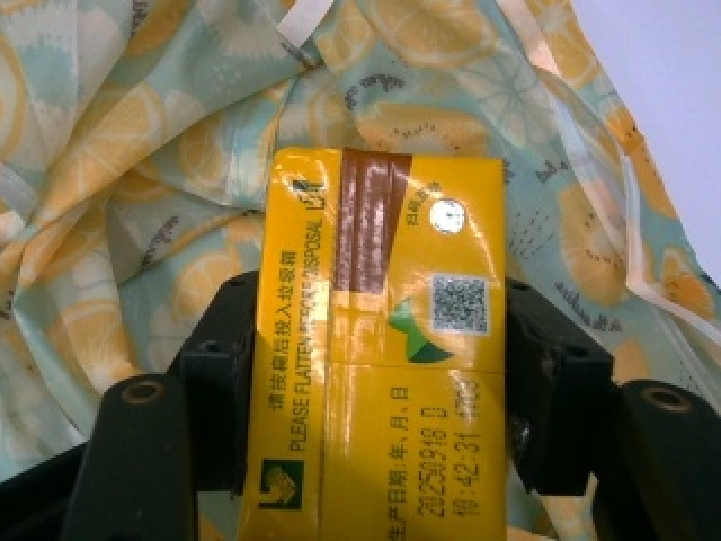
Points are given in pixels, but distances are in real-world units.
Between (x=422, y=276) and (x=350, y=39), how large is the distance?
121mm

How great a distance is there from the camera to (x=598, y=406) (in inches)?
2.89

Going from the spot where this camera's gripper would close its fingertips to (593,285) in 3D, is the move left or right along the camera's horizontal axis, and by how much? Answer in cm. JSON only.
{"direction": "right", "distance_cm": 8.0}

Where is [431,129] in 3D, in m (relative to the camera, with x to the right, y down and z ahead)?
(0.024, -0.047, 0.167)

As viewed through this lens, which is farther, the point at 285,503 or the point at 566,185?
the point at 566,185

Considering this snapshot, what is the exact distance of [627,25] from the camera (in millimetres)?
234

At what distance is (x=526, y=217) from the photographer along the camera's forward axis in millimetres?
171

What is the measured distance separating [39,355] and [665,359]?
20.1 centimetres

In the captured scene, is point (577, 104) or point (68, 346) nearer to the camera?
point (68, 346)

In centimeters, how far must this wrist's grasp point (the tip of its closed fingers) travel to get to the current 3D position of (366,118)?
7.8

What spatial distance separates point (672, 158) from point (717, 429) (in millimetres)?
196

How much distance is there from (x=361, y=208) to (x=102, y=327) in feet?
0.313

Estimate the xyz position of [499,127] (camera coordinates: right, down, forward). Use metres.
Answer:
(0.049, -0.051, 0.179)

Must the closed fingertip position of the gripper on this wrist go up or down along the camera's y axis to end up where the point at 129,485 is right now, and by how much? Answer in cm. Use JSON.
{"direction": "down", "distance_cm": 1.6}

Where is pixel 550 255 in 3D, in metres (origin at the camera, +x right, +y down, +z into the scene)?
(0.064, -0.005, 0.171)

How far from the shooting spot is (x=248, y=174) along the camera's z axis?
165 millimetres

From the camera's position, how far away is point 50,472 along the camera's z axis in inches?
2.43

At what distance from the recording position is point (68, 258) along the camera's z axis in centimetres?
13.8

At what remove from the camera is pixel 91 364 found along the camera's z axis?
12.6 centimetres

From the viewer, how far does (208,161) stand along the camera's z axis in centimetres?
16.3

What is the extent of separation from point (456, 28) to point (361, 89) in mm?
38

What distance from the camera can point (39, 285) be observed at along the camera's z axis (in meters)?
0.130

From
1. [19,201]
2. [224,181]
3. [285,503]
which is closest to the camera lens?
[285,503]

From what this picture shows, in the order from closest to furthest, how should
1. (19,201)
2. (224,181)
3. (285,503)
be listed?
1. (285,503)
2. (19,201)
3. (224,181)

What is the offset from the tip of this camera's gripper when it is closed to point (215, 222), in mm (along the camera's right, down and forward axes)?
(-53, -24, 62)

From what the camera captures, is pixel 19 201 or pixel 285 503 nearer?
pixel 285 503

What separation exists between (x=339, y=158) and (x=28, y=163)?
0.311 feet
